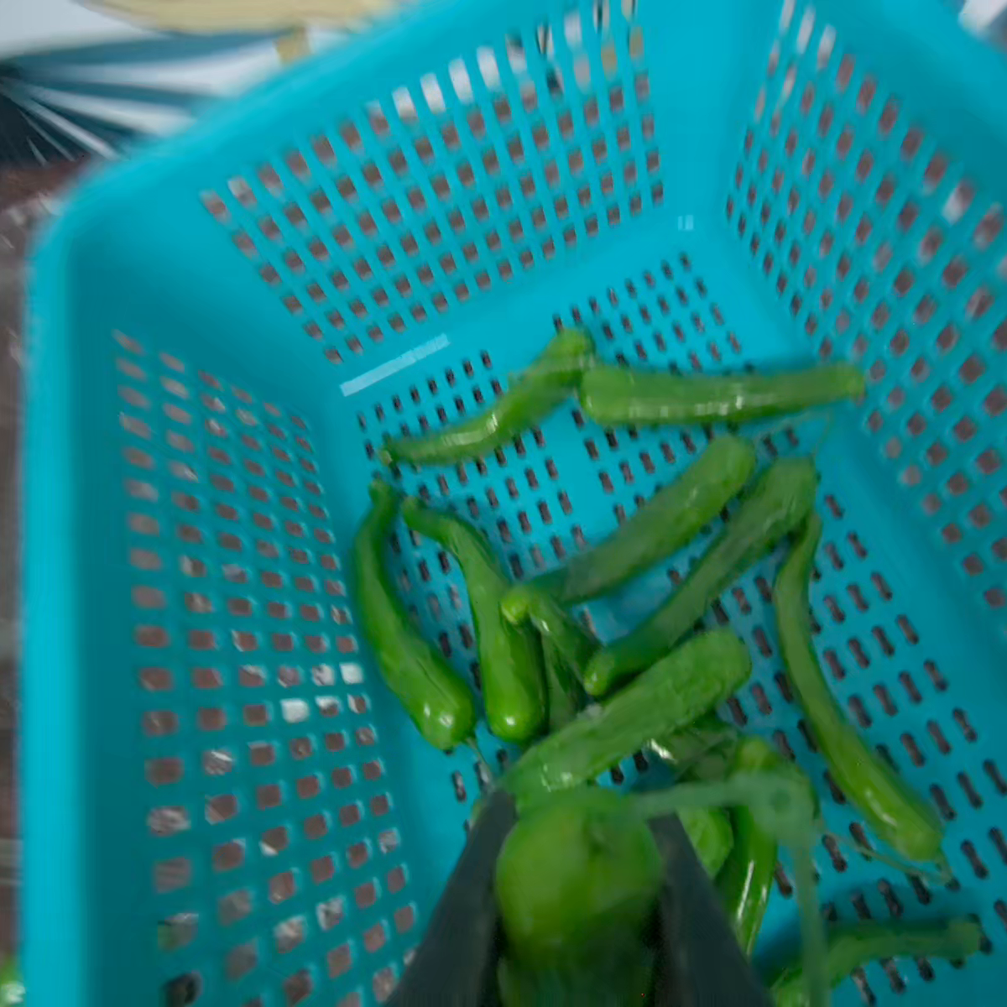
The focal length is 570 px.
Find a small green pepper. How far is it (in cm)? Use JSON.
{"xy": [433, 694], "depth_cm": 19.8}
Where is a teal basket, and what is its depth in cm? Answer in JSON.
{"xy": [758, 183], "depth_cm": 22.9}
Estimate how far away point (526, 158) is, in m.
0.23
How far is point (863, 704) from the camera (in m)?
0.19
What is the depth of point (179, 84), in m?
0.35
